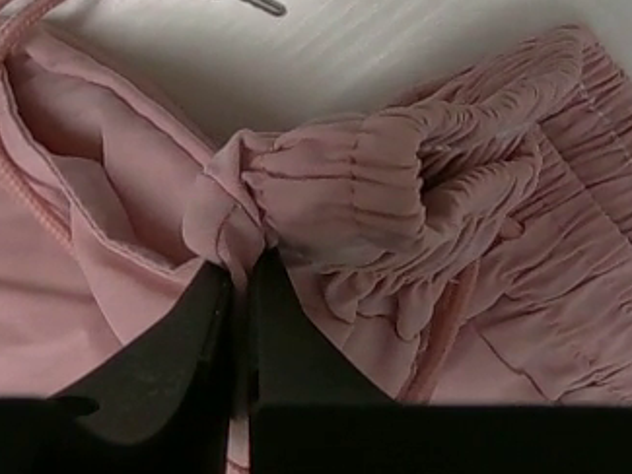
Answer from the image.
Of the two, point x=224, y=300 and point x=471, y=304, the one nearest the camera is point x=224, y=300.
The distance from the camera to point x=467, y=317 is 22 cm.
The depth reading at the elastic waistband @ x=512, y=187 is 18 cm.
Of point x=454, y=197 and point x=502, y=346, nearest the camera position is point x=454, y=197.
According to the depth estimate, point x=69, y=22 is 21 cm from the camera.
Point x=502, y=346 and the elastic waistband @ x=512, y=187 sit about 6 cm from each other.
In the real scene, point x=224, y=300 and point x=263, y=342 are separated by 2 cm, point to point.
